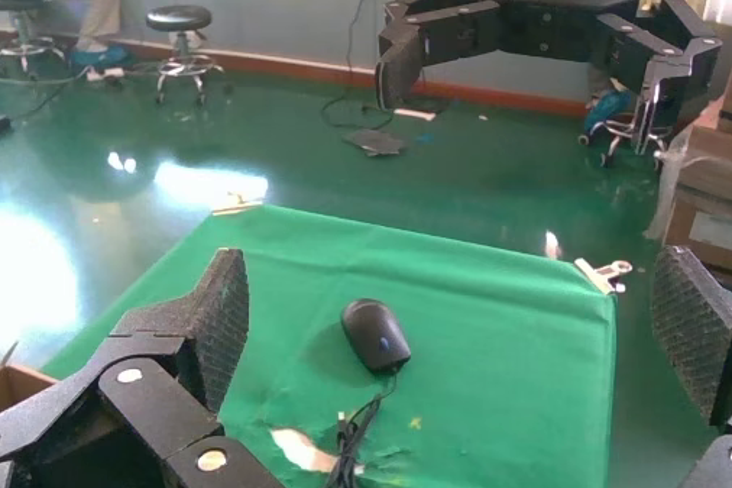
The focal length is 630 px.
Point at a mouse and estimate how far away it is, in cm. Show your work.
Location: (376, 333)
Edges: (357, 299), (393, 372)
Span in pixels = sqrt((393 - 357)^2 + (372 - 299)^2) = 81 px
True span: about 9.5 cm
Distance = focal length * true span / span in pixels = 630 * 9.5 / 81 = 73.9 cm
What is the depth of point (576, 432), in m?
0.631
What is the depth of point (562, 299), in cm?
80.8
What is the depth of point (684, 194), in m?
2.001
